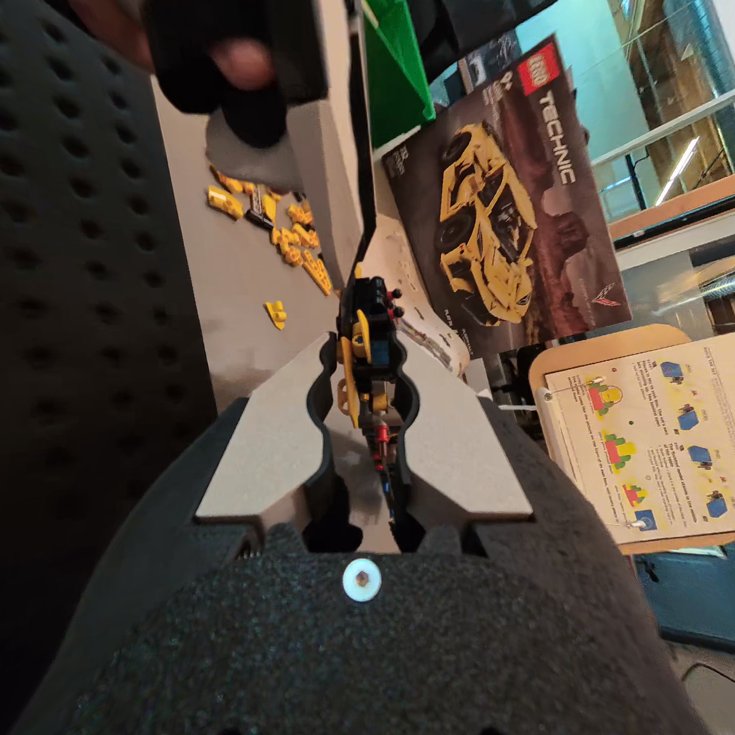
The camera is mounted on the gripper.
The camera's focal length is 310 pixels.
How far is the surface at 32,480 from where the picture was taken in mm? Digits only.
117
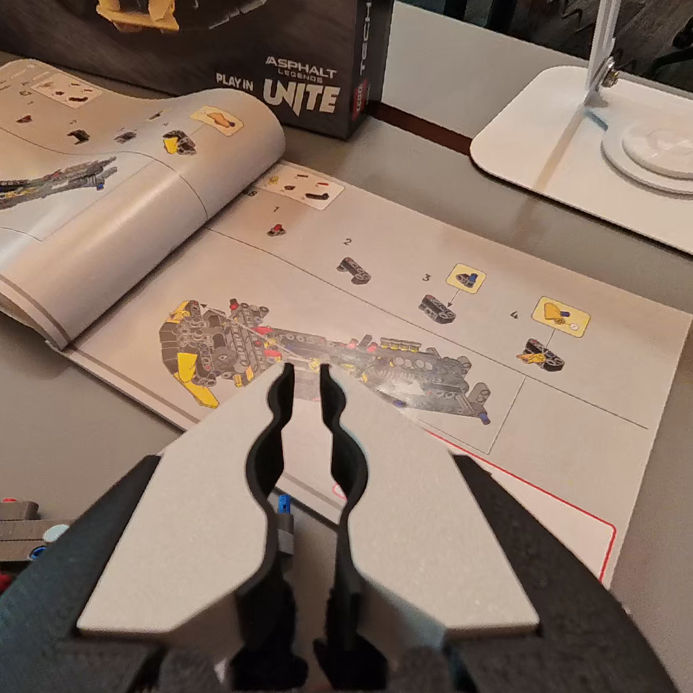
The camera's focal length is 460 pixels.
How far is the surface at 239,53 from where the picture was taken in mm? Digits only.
332
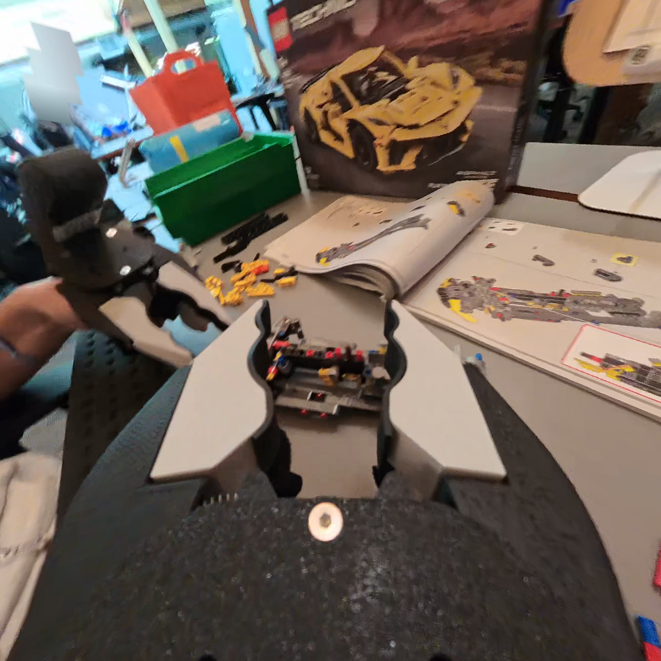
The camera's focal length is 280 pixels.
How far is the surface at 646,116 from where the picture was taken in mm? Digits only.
1856
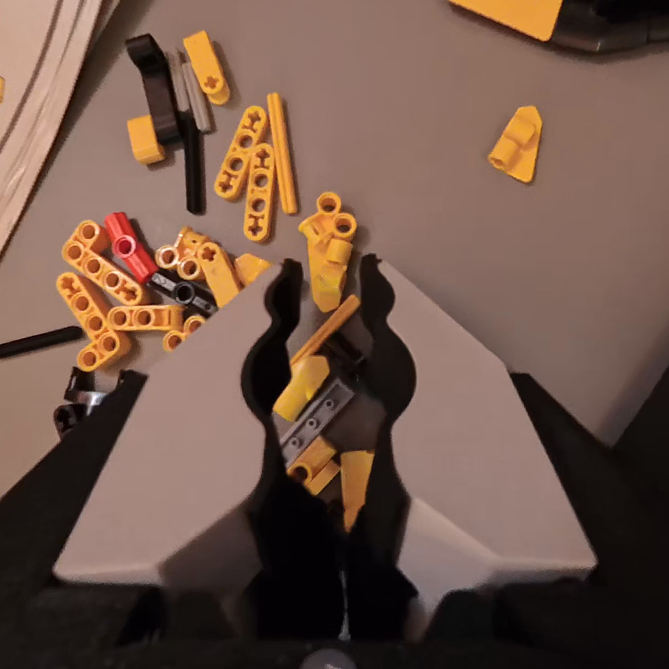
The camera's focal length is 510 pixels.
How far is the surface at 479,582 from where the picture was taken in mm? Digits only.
64
